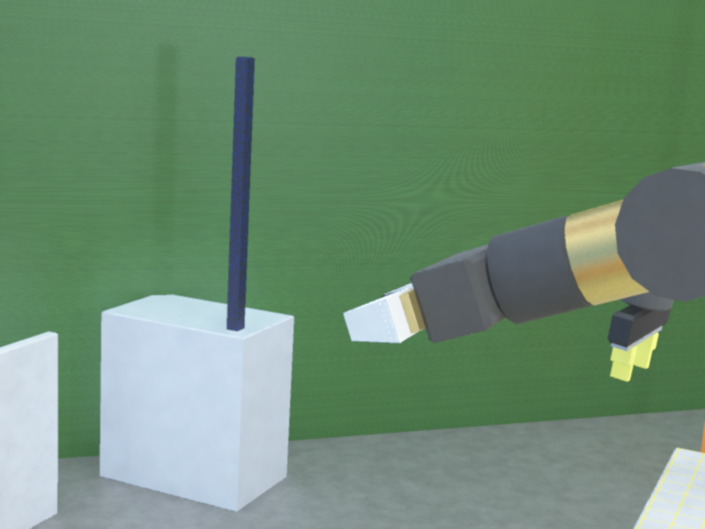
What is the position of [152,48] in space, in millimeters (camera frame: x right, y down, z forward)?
(-581, -627, 3278)

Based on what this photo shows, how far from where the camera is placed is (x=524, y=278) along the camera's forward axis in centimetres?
64.1

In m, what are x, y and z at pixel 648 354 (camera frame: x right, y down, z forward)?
(0.382, 0.117, 1.456)

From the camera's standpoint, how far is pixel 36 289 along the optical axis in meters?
3.311

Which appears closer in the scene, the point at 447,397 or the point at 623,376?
the point at 623,376

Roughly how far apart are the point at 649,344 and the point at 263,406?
187.7 centimetres

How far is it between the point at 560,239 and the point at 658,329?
884 millimetres

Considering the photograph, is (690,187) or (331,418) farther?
(331,418)

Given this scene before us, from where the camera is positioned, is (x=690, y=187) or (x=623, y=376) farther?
(x=623, y=376)

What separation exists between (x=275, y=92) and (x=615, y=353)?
220.8 cm

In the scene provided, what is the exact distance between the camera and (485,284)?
0.649m

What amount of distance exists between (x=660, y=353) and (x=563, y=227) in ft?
12.019

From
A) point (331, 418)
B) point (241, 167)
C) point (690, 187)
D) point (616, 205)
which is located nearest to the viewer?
point (690, 187)

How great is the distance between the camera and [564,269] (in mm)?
630

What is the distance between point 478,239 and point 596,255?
10.413ft

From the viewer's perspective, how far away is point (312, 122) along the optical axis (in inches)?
137.50

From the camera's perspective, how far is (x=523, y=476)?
351.4cm

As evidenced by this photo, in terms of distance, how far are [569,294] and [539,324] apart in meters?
3.348

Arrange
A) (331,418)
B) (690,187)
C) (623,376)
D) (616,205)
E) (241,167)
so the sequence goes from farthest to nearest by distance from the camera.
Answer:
(331,418)
(241,167)
(623,376)
(616,205)
(690,187)

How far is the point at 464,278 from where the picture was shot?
2.104 feet

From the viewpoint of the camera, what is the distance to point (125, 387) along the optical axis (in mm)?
3230

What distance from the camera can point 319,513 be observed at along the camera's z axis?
316.4cm

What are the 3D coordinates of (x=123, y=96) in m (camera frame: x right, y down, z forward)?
(-0.665, -0.488, 3.278)
